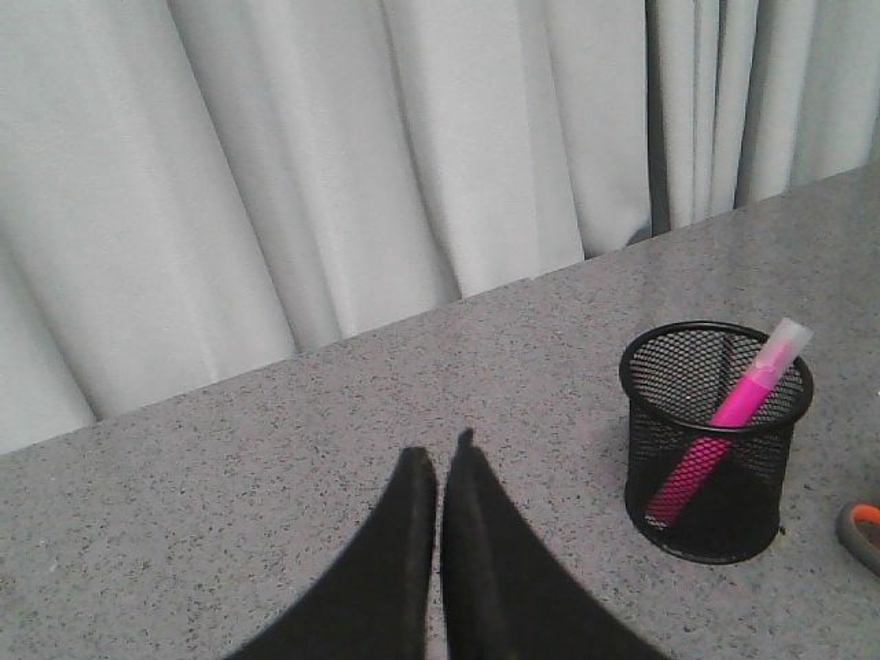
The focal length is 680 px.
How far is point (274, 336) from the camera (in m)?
0.549
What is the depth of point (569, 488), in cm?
40.9
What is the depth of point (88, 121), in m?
0.438
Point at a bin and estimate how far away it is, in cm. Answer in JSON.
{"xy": [656, 462], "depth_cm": 34.1}
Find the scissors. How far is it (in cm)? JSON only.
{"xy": [860, 527], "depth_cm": 35.5}
